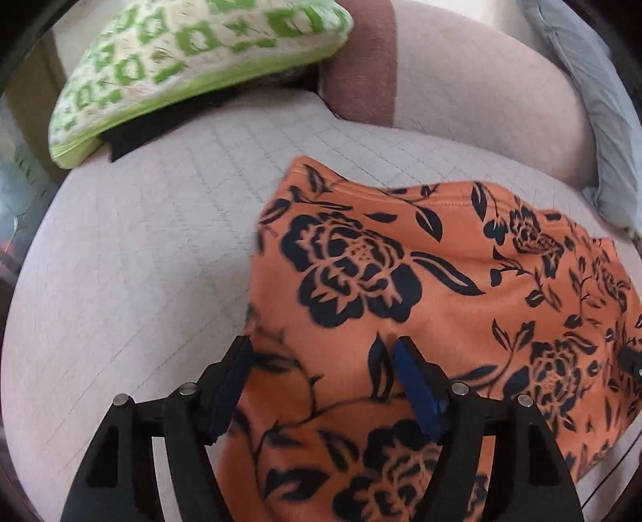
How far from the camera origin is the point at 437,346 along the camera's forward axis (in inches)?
4.93

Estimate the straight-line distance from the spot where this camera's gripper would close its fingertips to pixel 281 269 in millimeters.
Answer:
50

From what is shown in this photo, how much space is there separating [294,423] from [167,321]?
0.375 ft

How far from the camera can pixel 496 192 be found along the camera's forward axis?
19.2 cm

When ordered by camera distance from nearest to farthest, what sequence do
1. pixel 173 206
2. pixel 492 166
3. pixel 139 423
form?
pixel 139 423
pixel 173 206
pixel 492 166

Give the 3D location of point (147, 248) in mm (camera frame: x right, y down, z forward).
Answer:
(-155, -23, 182)

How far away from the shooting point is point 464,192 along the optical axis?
0.19 m

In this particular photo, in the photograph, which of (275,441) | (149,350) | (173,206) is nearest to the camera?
(275,441)

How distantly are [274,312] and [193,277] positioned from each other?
0.08 meters

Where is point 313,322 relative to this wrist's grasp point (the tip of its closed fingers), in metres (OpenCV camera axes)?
(-0.003, -0.008, 0.004)

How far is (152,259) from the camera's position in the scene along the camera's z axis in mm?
177

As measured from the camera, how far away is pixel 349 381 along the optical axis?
11.8 centimetres

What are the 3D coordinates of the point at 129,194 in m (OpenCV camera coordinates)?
(-0.228, -0.096, 0.219)

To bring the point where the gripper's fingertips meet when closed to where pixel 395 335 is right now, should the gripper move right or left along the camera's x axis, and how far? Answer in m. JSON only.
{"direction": "right", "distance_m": 0.042}

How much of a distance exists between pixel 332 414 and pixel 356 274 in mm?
80

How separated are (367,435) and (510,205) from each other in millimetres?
243

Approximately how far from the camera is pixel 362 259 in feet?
0.48

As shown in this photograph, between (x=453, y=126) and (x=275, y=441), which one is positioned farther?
(x=453, y=126)

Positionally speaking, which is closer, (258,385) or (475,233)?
(258,385)

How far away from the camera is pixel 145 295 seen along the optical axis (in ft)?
0.53

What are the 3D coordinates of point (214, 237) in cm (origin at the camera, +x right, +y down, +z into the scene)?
(-8.6, -3.0, 18.7)

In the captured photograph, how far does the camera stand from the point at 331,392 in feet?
0.39

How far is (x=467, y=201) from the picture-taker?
0.19m

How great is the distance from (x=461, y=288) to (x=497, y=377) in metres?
0.06

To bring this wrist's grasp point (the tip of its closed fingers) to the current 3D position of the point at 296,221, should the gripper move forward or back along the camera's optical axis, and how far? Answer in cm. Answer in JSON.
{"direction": "forward", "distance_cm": 3.7}

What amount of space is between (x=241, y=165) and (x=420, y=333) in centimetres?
22.5
